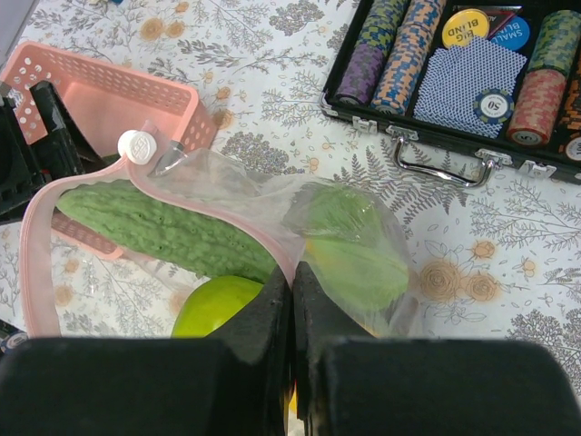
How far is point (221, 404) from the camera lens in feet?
0.111

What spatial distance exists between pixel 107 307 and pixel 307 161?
1.010 ft

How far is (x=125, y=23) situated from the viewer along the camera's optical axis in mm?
606

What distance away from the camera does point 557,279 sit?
0.382 m

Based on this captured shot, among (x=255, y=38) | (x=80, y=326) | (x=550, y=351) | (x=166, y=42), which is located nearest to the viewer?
(x=550, y=351)

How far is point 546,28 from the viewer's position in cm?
41.0

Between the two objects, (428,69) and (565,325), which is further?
(428,69)

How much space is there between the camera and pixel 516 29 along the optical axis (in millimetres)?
441

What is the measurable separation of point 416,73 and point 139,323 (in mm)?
433

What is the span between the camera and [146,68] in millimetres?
572

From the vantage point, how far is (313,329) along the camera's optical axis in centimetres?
8.2

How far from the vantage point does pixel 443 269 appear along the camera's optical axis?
40.9 centimetres

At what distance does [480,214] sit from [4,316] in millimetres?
611

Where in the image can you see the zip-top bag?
(206,177)

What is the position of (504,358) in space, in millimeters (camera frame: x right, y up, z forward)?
(18, -12, 32)

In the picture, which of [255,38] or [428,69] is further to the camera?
[255,38]

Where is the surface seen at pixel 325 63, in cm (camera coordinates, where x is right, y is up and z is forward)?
(4.5, 19.9, 50.5)

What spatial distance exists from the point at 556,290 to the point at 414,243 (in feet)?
0.468
